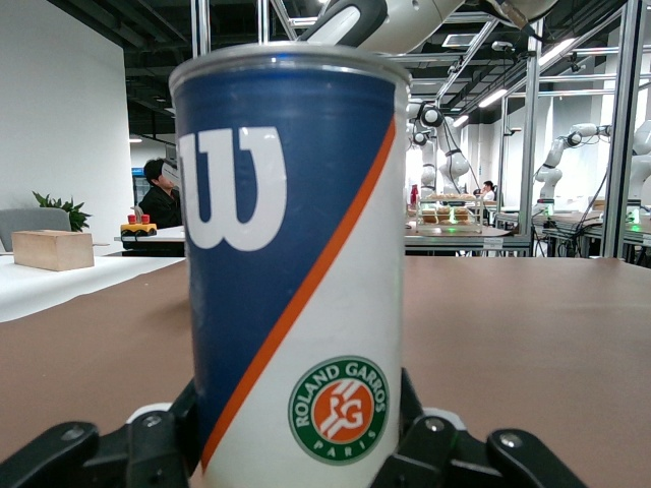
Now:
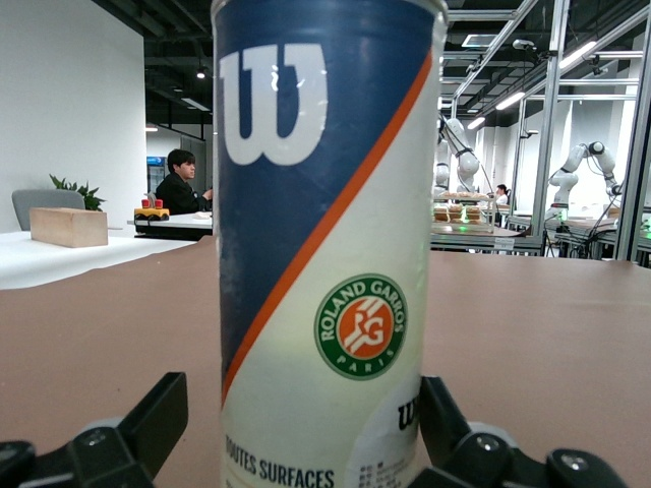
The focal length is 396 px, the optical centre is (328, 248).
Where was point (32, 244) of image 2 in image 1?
[15, 269]
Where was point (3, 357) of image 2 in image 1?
out of view
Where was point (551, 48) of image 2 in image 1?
[530, 48]
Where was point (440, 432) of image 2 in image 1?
on the gripper
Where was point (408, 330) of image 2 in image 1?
[390, 407]
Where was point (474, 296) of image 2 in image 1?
[465, 305]
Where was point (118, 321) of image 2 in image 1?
[105, 355]
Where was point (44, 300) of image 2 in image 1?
[28, 334]
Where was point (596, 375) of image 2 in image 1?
[589, 389]
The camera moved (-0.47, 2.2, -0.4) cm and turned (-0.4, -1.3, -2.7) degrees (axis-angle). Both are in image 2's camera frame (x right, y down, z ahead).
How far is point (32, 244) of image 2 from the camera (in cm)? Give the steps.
Match in image 1: (15, 269)
Lens distortion: small
Without the rotation = (15, 269) rotated by (0.4, 1.3, 2.7) degrees = (29, 252)
Parallax in y = 252 - 244 = 8 px, too small to triangulate
Depth by eye ~ 105.9 cm
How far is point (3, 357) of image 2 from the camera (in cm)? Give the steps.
Match in image 1: out of view, so can't triangulate
Depth by eye ~ 35.7 cm
